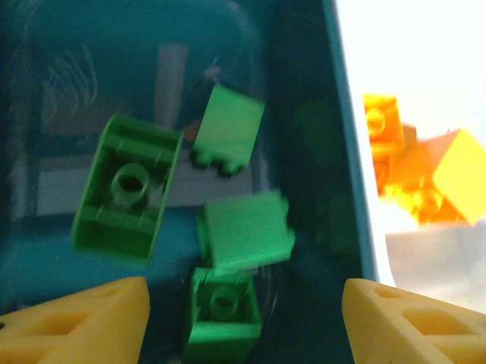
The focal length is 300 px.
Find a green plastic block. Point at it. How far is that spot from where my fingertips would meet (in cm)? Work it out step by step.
Where the fingertips would meet: at (246, 293), depth ≈ 9.4 cm
Green plastic block: at (120, 210), depth ≈ 12.2 cm
Forward = object depth - fingertip depth = 12.2 - 9.4 = 2.8 cm
Right of the fingertips ≈ -5.1 cm
Down from the fingertips ≈ -2.3 cm
Straight-line distance = √(forward² + right² + down²) = √(2.8² + (-5.1)² + (-2.3)²) = 6.3 cm
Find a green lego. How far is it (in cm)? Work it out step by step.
Position in the image: (223, 327)
Edges: (189, 314), (261, 322)
Size in pixels = √((261 - 189)² + (322 - 314)²) = 72 px
Physical size ≈ 3.3 cm
Distance from the camera = focal length × physical size / size in pixels = 300 × 3.3 / 72 = 13.8 cm
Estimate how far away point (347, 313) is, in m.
0.092
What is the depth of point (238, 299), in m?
0.150
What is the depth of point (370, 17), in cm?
22.9
